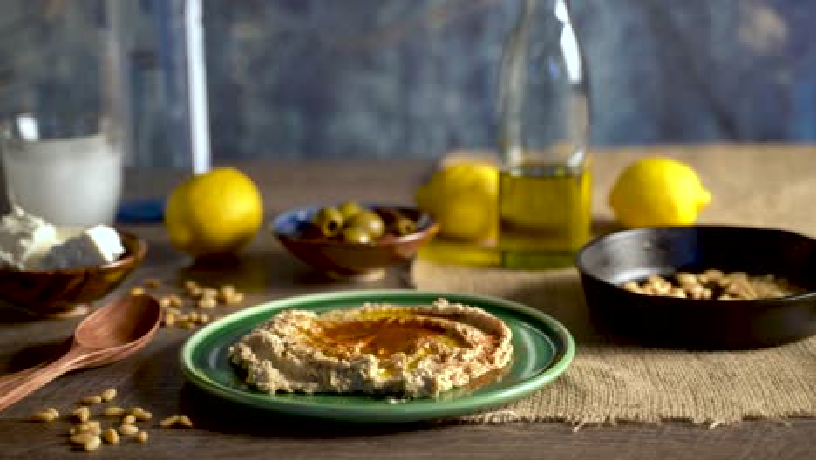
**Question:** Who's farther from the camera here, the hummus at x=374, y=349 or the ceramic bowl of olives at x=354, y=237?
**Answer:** The ceramic bowl of olives.

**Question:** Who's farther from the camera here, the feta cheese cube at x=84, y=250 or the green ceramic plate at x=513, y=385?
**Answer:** The feta cheese cube.

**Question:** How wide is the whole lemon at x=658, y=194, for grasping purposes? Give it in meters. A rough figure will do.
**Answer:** 0.05 meters.

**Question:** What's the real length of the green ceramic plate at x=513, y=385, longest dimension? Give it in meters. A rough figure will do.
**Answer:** 0.24 meters.

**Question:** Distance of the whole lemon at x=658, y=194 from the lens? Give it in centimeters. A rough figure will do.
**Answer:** 145 centimeters.

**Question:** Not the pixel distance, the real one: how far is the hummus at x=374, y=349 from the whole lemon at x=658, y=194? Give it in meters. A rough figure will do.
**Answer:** 0.40 meters.

